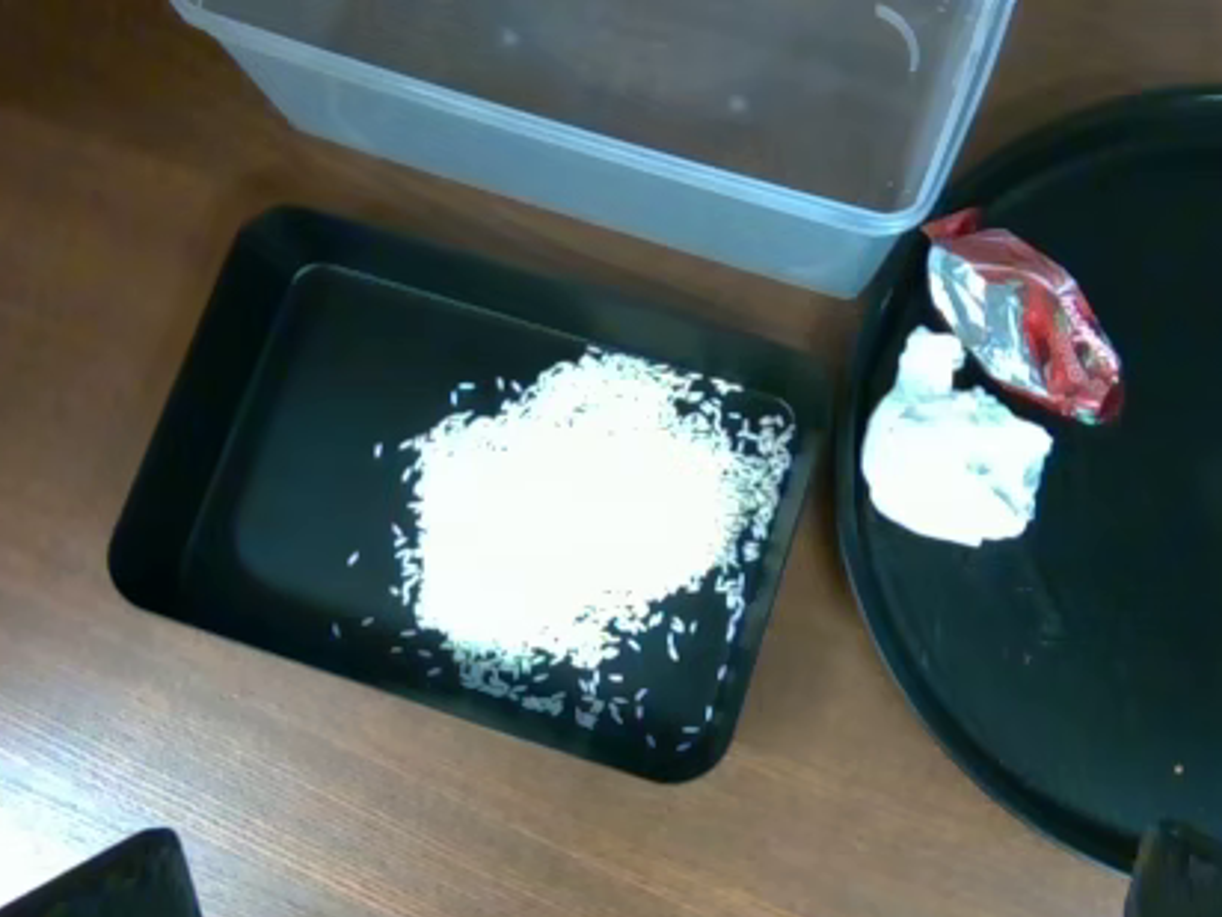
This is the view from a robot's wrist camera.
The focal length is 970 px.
<question>Give your best guess for how wide the red wrapper is. Roughly is fine.</question>
<answer>~49 mm</answer>
<question>Give your best guess for how wide the shallow black tray at (360, 316) is. Roughly is fine.</question>
<answer>~194 mm</answer>
<question>Report the longest visible dimension of the red wrapper. Roughly is fine.</question>
<answer>~113 mm</answer>
<question>real length of the shallow black tray at (360, 316)? Roughly is fine.</question>
<answer>~273 mm</answer>
<question>I need the actual distance from the shallow black tray at (360, 316) to the red wrapper at (1012, 301), not the on-screen one. Roughly is fine.</question>
<answer>~293 mm</answer>
